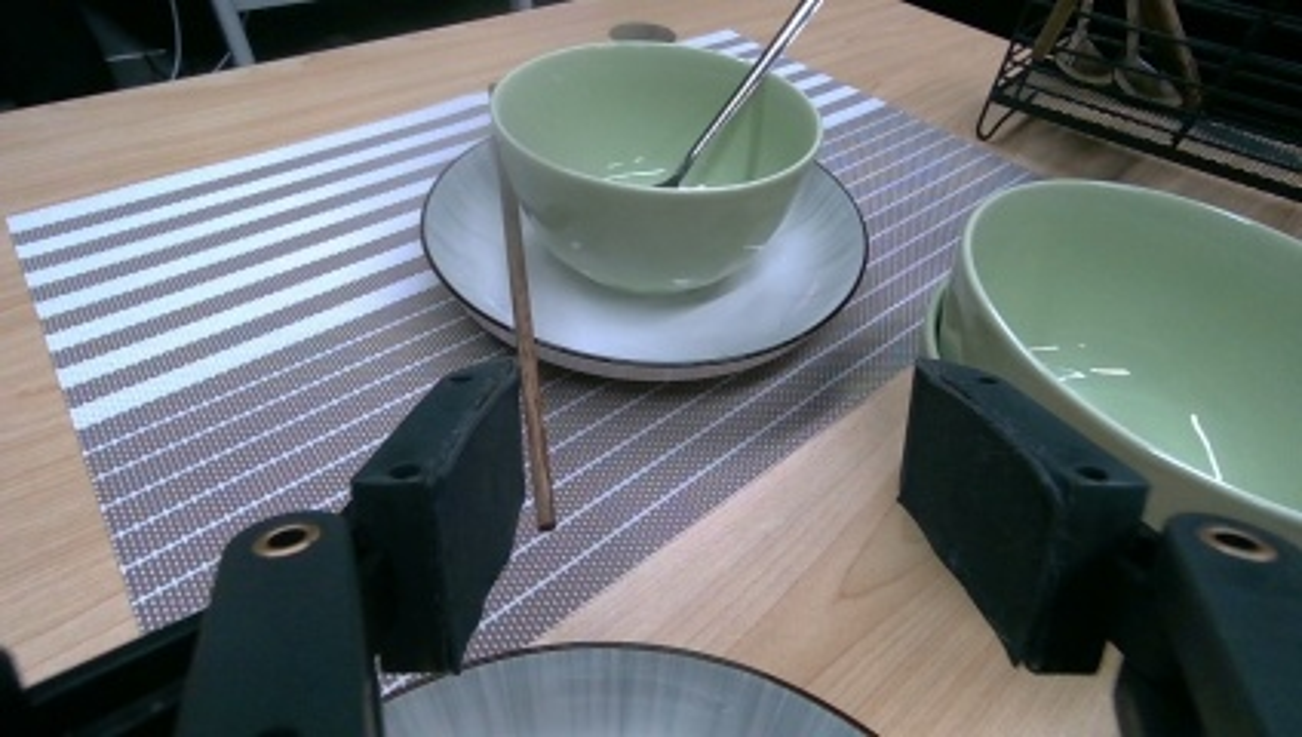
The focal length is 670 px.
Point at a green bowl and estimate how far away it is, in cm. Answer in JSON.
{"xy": [609, 105], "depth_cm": 29.2}
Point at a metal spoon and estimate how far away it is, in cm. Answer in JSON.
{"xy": [720, 118], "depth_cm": 27.7}
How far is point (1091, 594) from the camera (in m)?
0.069
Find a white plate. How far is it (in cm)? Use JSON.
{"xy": [701, 333], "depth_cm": 26.0}
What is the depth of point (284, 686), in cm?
4.9
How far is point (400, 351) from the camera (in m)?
0.253
